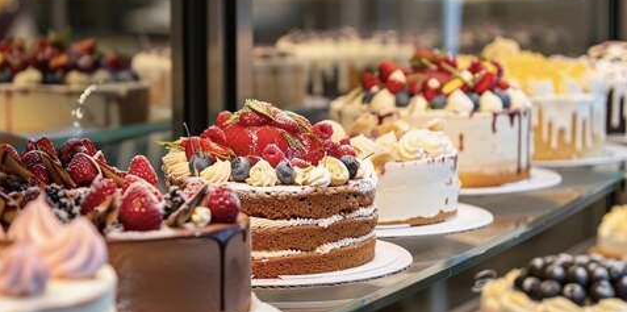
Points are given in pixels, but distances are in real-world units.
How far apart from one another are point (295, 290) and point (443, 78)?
1.29m

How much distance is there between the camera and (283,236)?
104 inches

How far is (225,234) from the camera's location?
7.28ft

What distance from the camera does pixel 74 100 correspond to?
4014 millimetres

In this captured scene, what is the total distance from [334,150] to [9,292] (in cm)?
114

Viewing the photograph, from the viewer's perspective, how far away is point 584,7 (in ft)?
19.6

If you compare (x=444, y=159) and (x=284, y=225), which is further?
(x=444, y=159)

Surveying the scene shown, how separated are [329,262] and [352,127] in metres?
0.81

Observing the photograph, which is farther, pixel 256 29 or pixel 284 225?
pixel 256 29

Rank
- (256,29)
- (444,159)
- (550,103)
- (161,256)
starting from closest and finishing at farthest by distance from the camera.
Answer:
(161,256)
(444,159)
(550,103)
(256,29)

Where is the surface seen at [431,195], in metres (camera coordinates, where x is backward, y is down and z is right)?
(-3.19, 0.09, 0.27)

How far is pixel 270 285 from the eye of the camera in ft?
8.54

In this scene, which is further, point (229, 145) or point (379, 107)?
point (379, 107)

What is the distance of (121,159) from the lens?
11.1 ft

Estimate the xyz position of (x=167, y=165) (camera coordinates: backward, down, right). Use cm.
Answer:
(-276, 2, -29)

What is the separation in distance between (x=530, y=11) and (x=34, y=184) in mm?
4325

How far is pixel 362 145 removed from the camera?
3.09 meters

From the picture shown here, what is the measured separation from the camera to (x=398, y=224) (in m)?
3.17

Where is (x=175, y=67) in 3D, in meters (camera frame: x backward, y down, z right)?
(-3.59, -0.23, -0.35)

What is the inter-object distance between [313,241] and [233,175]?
8.0 inches

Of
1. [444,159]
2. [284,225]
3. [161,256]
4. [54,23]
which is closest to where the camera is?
[161,256]

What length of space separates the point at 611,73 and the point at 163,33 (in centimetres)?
171

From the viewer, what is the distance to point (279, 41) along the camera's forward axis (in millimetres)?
5391
